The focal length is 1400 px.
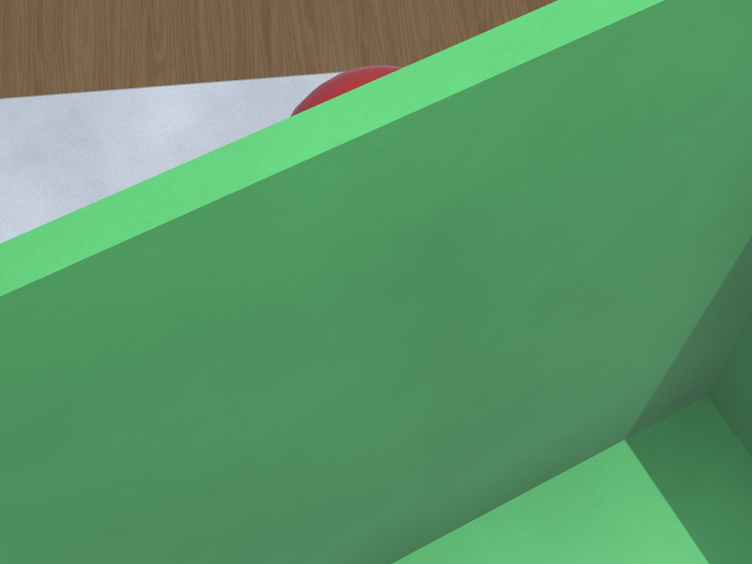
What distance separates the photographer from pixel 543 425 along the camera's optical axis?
0.363m

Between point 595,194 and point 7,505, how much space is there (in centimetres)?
12.0

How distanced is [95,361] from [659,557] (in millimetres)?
228

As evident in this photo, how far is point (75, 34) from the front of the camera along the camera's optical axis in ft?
4.456

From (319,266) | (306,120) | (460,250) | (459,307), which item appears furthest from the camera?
(459,307)

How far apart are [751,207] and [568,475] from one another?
12.6cm

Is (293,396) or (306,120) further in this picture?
(293,396)

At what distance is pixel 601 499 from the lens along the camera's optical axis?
406 millimetres

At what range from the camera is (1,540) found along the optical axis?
0.253 metres

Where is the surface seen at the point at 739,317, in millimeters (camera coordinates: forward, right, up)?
(373, 97, -10)

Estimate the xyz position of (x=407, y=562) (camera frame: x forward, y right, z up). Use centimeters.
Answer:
(39.6, 0.9, -8.0)

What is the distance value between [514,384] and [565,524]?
9.2cm

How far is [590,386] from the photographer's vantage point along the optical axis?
35.6cm

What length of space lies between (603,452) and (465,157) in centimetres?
20.7

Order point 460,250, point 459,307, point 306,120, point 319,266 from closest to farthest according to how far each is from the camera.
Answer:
point 306,120 → point 319,266 → point 460,250 → point 459,307

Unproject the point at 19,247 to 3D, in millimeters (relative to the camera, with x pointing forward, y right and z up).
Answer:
(194, -50, 5)

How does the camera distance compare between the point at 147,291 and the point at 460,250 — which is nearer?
the point at 147,291

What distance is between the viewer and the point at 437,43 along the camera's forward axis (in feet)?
4.450

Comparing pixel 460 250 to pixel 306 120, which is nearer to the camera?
pixel 306 120

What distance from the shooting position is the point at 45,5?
1.375 meters

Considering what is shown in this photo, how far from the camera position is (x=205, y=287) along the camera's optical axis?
0.217 m

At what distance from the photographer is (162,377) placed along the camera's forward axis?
9.19 inches

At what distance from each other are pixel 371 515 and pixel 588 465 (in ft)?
0.287
